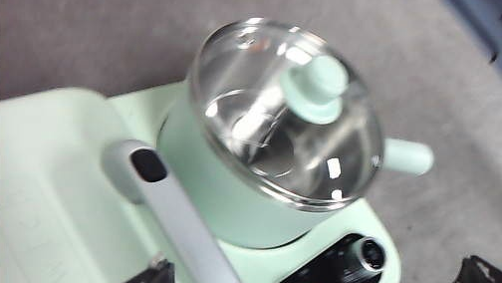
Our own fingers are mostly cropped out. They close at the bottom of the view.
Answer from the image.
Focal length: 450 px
[request] How far am I from the steamer at pixel [242, 193], measured at the fingertips? (in inches) Use a full sentence.
[reply] The distance separating the steamer at pixel [242, 193] from the fingertips is 7.0 inches.
